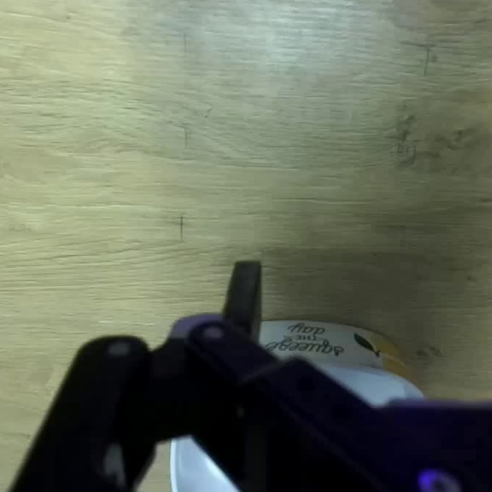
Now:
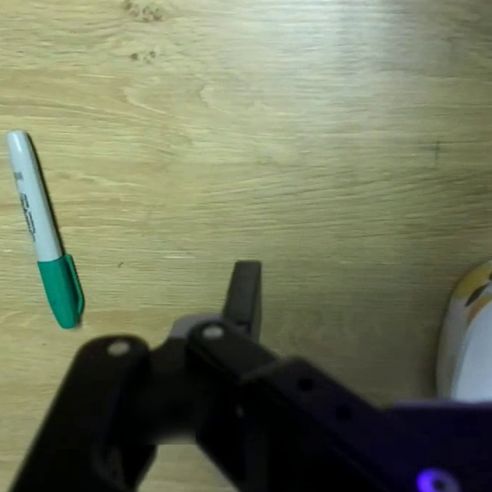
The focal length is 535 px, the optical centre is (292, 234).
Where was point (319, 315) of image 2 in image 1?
hidden
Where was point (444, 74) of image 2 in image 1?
[181, 156]
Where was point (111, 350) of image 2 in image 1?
on the gripper
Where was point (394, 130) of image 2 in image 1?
[139, 205]
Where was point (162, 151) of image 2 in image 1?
out of view
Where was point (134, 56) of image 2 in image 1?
out of view
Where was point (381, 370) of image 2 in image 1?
hidden
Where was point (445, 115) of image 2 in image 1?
[186, 194]
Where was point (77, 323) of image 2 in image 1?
out of view
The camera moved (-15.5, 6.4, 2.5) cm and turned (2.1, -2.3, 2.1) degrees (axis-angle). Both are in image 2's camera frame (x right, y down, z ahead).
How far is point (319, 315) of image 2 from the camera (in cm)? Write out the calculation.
In image 1: hidden, so can't triangulate
Depth ≈ 38.2 cm
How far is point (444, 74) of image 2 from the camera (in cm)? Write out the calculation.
In image 1: (181, 156)
Lens distortion: small
With the camera's turn undone = (181, 156) rotated by (-2.1, 2.3, -2.1) degrees = (201, 180)
Disparity in x = 201 - 444 = -243 px
Pixels from centre = 201 - 292 = -91 px
Depth = (focal length · move right - pixels from centre · move ahead) / disparity = (535 · (-15.5) - (-91) · 2.5) / (-243) = (-8292.5 - (-227.5)) / (-243) = -8065 / (-243) = 33.2 cm
